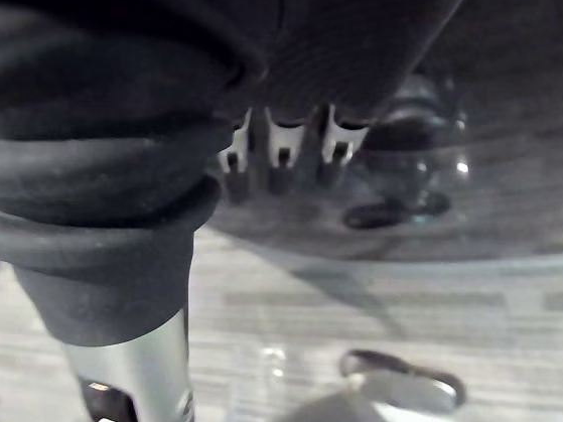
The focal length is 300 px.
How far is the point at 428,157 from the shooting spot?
141 mm

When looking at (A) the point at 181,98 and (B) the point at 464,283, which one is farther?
(B) the point at 464,283

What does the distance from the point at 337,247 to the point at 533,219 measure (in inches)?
3.26

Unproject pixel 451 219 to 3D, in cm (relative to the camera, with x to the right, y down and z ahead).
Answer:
(7.8, 0.4, 14.4)

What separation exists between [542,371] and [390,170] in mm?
103

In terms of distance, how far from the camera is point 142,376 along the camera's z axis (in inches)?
2.87

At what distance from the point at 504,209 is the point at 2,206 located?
6.73 inches

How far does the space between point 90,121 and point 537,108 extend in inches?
6.33

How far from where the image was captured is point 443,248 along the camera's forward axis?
14.4 cm

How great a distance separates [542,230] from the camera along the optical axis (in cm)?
13.4

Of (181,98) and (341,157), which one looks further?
(341,157)

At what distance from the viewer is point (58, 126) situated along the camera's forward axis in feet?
0.140

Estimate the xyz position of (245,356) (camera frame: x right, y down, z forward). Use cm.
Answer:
(-2.1, 8.3, 17.2)

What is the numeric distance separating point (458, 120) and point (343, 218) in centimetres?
6.4

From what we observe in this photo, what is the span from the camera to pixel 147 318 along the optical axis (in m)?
0.067

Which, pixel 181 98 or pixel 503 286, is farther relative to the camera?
pixel 503 286

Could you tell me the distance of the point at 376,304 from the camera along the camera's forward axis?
14.8cm

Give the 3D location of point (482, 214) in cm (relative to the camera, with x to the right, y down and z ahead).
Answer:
(9.0, 0.1, 14.1)

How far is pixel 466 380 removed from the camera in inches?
5.27

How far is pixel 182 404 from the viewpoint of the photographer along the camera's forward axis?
87 mm

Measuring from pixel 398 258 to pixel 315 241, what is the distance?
4.0cm
